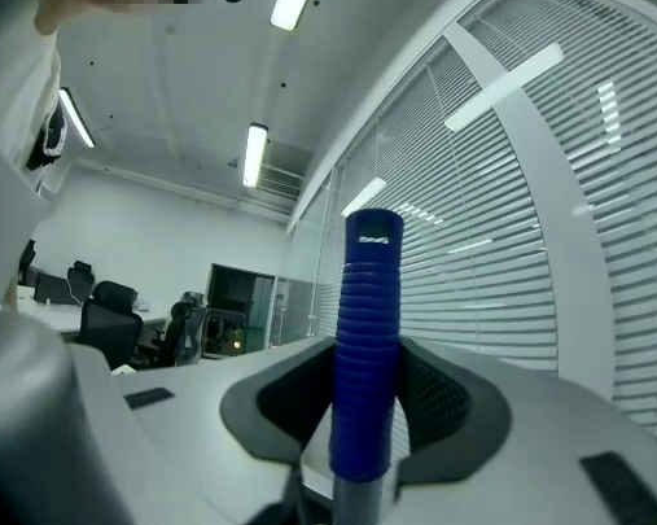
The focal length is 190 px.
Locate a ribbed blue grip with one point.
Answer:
(368, 340)

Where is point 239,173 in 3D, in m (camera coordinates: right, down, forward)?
(-1.843, -1.727, 3.586)

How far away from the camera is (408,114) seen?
0.676 metres

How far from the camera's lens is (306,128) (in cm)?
264.9

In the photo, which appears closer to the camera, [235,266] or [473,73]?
[473,73]

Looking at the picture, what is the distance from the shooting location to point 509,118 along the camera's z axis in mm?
252

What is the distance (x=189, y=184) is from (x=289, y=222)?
2112mm

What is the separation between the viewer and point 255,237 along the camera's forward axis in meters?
3.908

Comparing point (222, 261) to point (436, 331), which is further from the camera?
point (222, 261)

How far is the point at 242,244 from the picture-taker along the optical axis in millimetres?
3796

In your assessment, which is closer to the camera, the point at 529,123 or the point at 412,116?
the point at 529,123

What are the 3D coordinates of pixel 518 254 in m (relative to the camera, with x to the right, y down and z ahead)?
(0.348, -0.005, 0.256)

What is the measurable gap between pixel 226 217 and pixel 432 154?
13.193 ft

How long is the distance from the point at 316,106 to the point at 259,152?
1071mm

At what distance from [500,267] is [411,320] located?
11.16 inches

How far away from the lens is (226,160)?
330.7cm

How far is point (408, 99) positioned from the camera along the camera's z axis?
0.692 metres

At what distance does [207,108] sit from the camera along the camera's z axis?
224.9 centimetres
